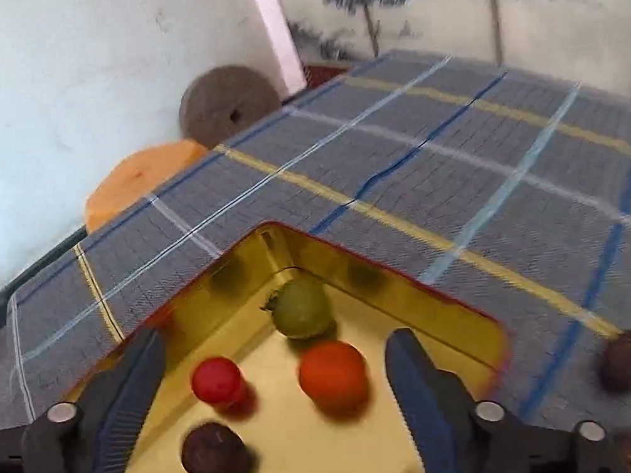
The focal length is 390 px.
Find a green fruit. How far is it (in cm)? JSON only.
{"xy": [300, 307], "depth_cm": 22.1}
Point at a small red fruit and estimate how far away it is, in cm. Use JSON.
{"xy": [217, 379], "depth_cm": 20.6}
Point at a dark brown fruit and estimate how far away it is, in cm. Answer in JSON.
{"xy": [215, 453], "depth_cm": 17.2}
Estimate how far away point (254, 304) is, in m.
0.271
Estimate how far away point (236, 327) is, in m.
0.261
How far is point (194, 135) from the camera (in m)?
1.540
